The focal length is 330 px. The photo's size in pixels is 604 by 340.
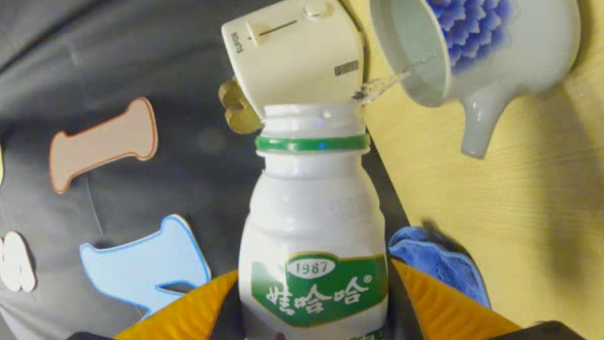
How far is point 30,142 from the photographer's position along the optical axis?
0.610 m

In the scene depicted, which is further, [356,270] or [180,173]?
[180,173]

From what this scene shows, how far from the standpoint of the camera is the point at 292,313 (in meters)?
0.104

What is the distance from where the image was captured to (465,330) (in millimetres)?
87

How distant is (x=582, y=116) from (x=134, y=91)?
68.7cm

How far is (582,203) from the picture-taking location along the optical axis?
0.139 m

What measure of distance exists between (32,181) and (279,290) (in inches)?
32.42

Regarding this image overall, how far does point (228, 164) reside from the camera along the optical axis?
1.832 feet

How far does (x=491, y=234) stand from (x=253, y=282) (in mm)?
254

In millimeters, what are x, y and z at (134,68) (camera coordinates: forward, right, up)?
(586, -353, 227)

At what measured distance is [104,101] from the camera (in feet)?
1.932

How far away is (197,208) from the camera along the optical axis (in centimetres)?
55.9

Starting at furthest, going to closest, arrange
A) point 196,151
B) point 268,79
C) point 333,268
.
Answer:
1. point 196,151
2. point 268,79
3. point 333,268

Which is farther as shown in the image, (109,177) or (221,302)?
(109,177)

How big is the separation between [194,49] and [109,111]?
0.767ft

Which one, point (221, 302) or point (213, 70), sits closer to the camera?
point (221, 302)

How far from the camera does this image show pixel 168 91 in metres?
0.575

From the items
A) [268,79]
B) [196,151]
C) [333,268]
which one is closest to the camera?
[333,268]

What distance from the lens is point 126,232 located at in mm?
569

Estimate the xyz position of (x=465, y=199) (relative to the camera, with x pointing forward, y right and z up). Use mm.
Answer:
(303, 165, -39)

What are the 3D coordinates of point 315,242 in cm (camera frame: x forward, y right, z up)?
(10.1, 0.4, -2.6)

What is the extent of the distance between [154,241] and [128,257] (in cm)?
8.2

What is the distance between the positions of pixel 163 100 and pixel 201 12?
0.711 feet
